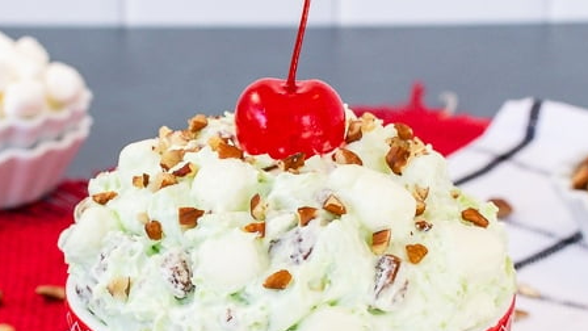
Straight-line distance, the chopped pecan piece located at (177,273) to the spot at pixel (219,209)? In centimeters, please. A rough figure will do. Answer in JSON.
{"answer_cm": 2}

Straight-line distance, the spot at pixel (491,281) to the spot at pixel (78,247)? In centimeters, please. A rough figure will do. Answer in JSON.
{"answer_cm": 10}

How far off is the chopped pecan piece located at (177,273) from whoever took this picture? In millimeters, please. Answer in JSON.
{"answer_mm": 485}

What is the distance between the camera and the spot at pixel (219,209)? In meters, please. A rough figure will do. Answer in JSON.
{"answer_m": 0.49}

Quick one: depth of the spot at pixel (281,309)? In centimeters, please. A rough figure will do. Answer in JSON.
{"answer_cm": 48}

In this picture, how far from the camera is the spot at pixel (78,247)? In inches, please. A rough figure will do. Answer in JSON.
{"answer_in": 20}

